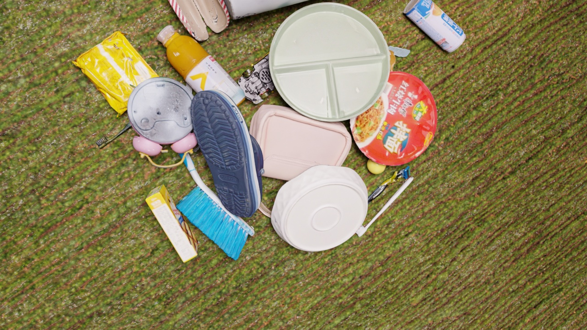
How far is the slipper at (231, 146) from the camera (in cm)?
76.4
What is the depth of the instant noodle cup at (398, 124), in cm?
88.4
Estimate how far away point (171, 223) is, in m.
0.786
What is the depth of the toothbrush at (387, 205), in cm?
93.4
